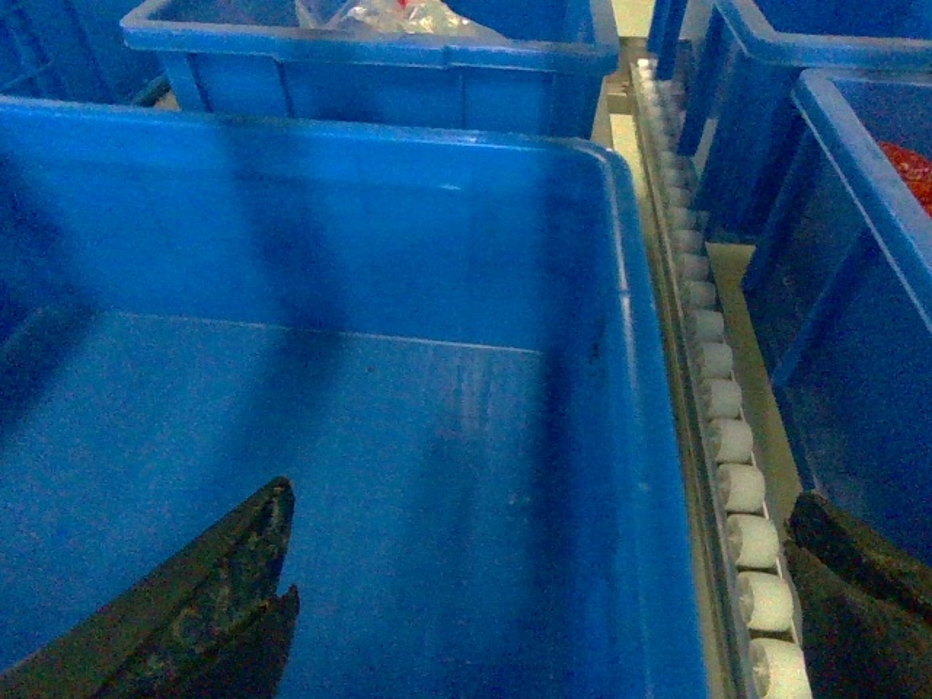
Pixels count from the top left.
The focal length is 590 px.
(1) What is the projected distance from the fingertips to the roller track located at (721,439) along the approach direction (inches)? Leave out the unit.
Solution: 9.6
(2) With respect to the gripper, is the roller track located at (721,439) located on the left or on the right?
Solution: right
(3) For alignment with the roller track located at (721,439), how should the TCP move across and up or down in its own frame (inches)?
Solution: right: 6.1, down: 6.9
